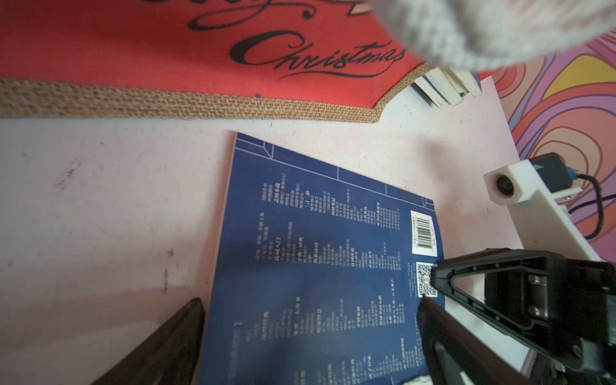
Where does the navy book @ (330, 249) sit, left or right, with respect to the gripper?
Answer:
right
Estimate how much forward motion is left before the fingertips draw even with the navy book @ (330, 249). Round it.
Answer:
approx. 2 in
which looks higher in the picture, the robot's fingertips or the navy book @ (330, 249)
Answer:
the navy book @ (330, 249)
